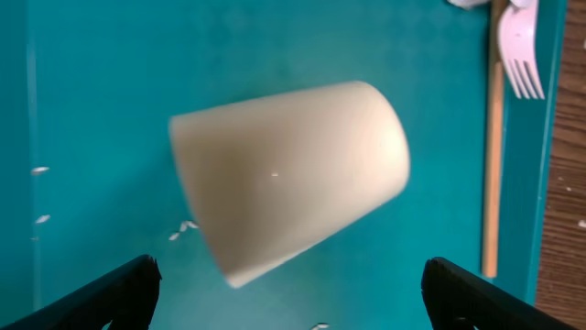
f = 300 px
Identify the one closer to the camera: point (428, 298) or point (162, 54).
Point (428, 298) is closer to the camera.
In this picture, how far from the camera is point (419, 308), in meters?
Around 0.183 m.
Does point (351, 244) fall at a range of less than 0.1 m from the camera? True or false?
false
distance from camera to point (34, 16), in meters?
0.157 m.
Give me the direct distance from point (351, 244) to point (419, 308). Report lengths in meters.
Roughly 0.061 m.
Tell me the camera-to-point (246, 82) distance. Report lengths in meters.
Maybe 0.166 m.
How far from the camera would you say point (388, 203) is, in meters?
Approximately 0.177 m.
